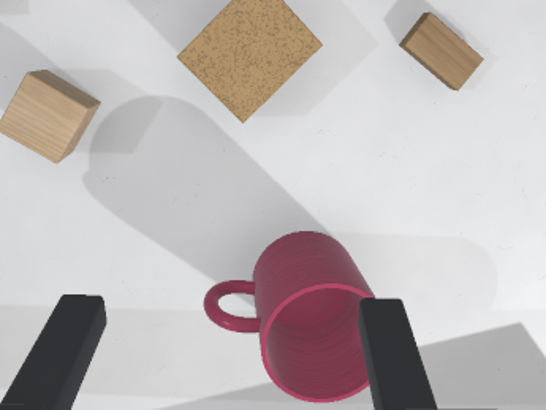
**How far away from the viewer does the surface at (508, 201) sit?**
about 44.3 cm

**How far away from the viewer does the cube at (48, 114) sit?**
about 35.2 cm

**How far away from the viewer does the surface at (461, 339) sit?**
about 47.4 cm

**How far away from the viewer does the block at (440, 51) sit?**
about 38.9 cm

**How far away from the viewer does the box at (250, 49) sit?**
about 35.1 cm

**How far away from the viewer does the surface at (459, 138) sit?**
about 42.5 cm

